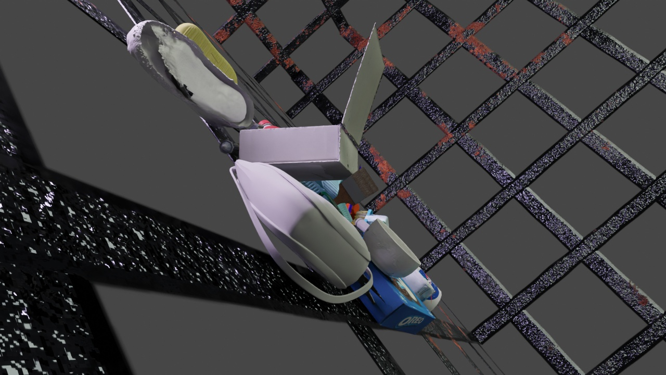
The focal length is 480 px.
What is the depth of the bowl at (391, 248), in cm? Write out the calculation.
Opposite edges: (368, 225), (412, 272)
Actual size: about 10.5 cm
Size in the image = sqrt((412 - 368)^2 + (272 - 225)^2) = 64 px
Distance from the camera = focal length * actual size / size in the image = 480 * 10.5 / 64 = 78.8 cm
